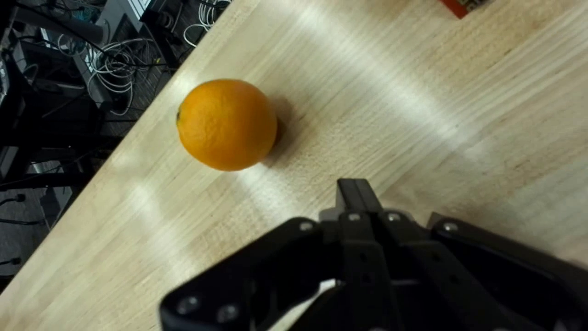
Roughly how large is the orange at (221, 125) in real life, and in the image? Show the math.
True span ≈ 5.7 cm
Edge pixels: (176, 125), (278, 125)
Span in pixels = 278 - 176 = 102 px
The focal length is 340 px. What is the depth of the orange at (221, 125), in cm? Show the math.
Distance = focal length × true span / span in pixels = 340 × 5.7 / 102 = 19.0 cm
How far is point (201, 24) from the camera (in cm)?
155.5
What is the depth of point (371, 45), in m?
0.185
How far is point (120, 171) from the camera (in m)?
0.326
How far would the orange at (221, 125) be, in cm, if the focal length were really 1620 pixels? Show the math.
Distance = focal length × true span / span in pixels = 1620 × 5.7 / 102 = 90.5 cm
